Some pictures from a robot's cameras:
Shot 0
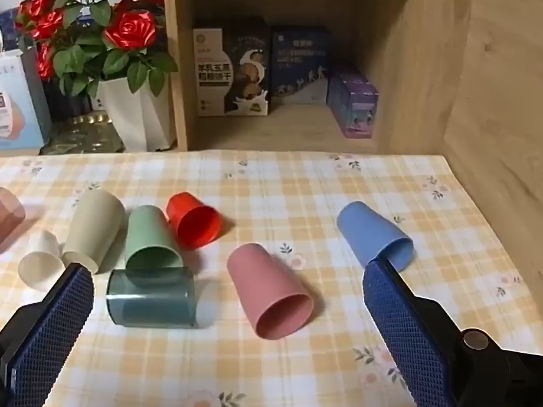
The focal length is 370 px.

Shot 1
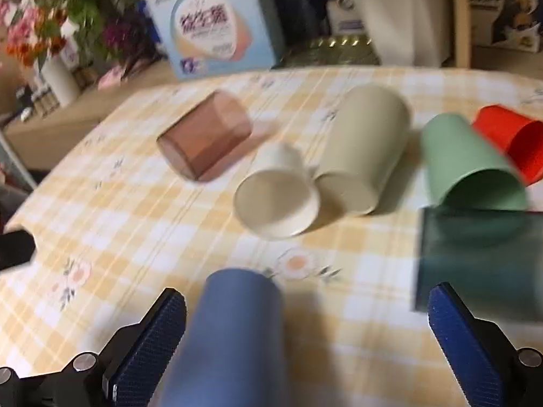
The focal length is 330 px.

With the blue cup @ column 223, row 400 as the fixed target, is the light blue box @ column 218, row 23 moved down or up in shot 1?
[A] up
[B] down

[B] down

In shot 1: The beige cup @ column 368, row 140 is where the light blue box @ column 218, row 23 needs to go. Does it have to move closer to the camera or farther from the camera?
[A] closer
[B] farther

[A] closer

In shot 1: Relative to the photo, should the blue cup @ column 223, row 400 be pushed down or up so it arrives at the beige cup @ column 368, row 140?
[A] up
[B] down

[A] up

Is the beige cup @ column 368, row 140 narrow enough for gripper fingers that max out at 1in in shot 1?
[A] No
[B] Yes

[A] No

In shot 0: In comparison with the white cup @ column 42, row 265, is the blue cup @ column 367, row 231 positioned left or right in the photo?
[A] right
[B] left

[A] right

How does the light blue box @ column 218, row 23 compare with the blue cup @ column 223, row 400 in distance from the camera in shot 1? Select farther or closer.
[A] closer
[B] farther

[B] farther

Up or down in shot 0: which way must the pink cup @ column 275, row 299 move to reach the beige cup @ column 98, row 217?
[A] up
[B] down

[A] up

